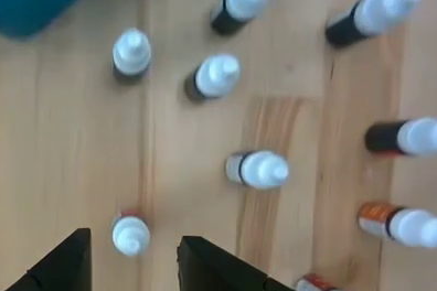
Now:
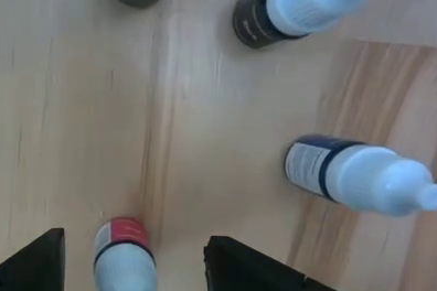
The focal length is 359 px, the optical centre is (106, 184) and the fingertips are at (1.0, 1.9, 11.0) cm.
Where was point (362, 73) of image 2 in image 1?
[264, 113]
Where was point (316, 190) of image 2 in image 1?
[239, 181]
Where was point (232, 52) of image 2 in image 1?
[186, 107]
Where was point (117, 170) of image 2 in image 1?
[123, 178]
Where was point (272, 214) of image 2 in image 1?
[222, 201]
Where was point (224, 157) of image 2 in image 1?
[188, 167]
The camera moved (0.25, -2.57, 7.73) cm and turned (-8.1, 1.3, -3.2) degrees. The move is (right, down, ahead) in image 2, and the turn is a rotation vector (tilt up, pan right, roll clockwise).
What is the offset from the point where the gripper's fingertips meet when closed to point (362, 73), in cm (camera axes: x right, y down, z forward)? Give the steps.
Same point in image 1: (264, 113)
Lens distortion: small
With the camera's turn undone = (264, 113) rotated by (8.1, -1.3, 3.2) degrees = (265, 69)
Shift in x = 265 - 362 = -97 px
Pixels from centre = 265 - 106 = 159 px
Depth = (focal length × move right - pixels from centre × move ahead) / shift = (359 × 0.25 - 159 × 7.73) / (-97) = (89.75 - 1229.07) / (-97) = -1139.32 / (-97) = 11.7 cm
Right of the camera = (x - centre x) × depth / focal length = (362 - 106) × 11.7 / 359 = 8.3 cm
Down from the camera = (y - centre y) × depth / focal length = (73 - 184) × 11.7 / 359 = -3.6 cm
From the fingertips = (right, down, depth) - fingertips = (8.3, -3.6, 11.7) - (1.0, 1.9, 11.0) = (7.3, -5.5, 0.7) cm
If I closed now, would that point be between the fingertips? no
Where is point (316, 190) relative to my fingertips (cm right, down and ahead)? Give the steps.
Same point in image 1: (239, 181)
Lens distortion: small
With the camera's turn undone = (239, 181) rotated by (8.1, -1.3, 3.2) degrees = (232, 137)
Shift in x = 232 - 316 = -84 px
Pixels from centre = 232 - 106 = 126 px
Depth = (focal length × move right - pixels from centre × move ahead) / shift = (359 × 0.25 - 126 × 7.73) / (-84) = (89.75 - 973.98) / (-84) = -884.23 / (-84) = 10.5 cm
Right of the camera = (x - centre x) × depth / focal length = (316 - 106) × 10.5 / 359 = 6.1 cm
Down from the camera = (y - centre y) × depth / focal length = (190 - 184) × 10.5 / 359 = 0.2 cm
From the fingertips = (right, down, depth) - fingertips = (6.1, 0.2, 10.5) - (1.0, 1.9, 11.0) = (5.1, -1.7, -0.5) cm
If I closed now, would that point be between the fingertips? no
